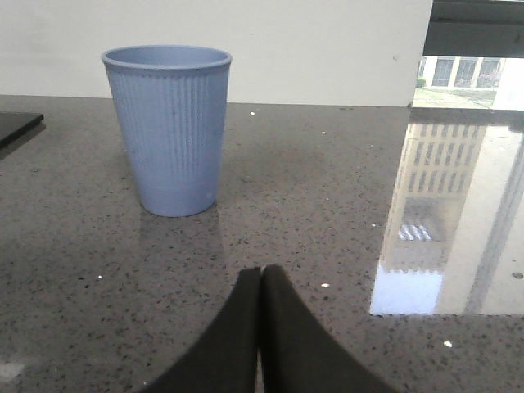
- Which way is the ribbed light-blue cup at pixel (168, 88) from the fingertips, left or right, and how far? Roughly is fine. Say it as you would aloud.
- five centimetres to the left
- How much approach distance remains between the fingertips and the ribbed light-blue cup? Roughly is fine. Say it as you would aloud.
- fourteen centimetres
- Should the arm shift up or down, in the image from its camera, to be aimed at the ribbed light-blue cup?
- up
